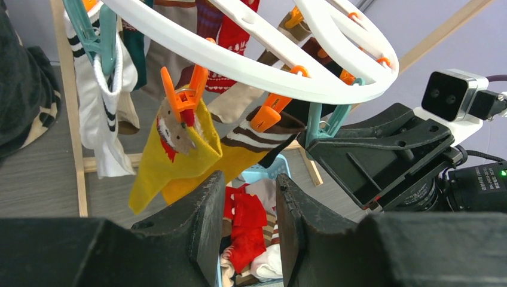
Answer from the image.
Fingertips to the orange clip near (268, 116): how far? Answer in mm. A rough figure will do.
59 millimetres

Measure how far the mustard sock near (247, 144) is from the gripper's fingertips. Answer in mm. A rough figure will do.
71 millimetres

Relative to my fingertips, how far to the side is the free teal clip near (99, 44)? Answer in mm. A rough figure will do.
Left 93 millimetres

